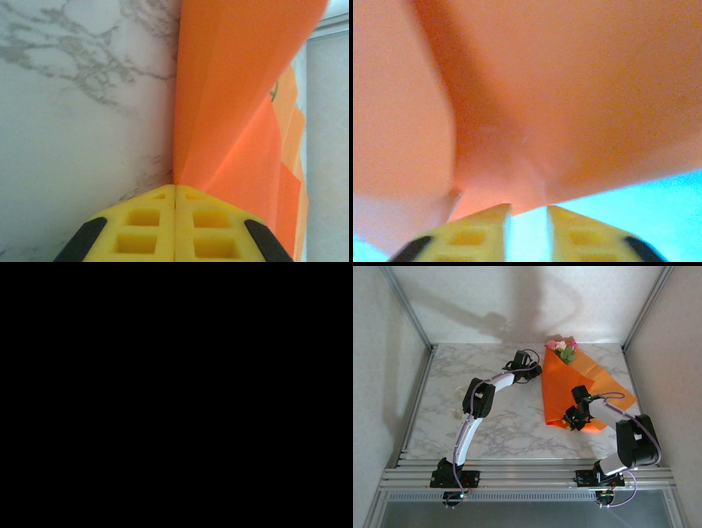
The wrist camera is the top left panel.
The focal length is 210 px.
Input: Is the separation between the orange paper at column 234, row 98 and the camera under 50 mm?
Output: no
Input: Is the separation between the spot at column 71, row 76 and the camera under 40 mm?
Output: no
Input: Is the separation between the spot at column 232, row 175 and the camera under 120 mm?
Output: no
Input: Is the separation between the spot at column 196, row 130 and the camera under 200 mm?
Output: yes
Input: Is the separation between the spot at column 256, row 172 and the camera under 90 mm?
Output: no
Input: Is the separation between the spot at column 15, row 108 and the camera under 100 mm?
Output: yes
